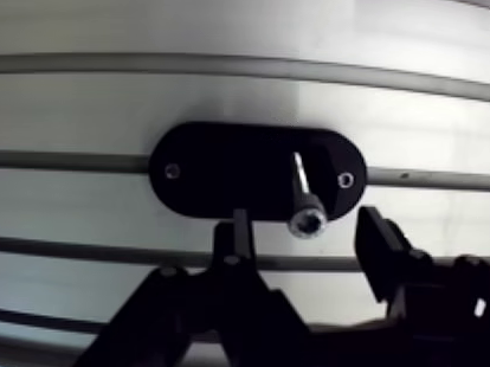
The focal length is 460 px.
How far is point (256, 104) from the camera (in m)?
0.213
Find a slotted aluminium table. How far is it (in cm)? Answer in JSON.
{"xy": [23, 26], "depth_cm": 20.0}
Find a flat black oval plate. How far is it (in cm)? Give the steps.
Position in the image: (224, 167)
Endpoints: (149, 167), (366, 178)
Apparent size = √((366 - 149)² + (178 - 167)²) = 217 px
Real size ≈ 10.4 cm
Distance = focal length × real size / apparent size = 460 × 10.4 / 217 = 22.0 cm
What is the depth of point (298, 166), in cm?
20.2
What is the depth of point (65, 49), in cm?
20.3
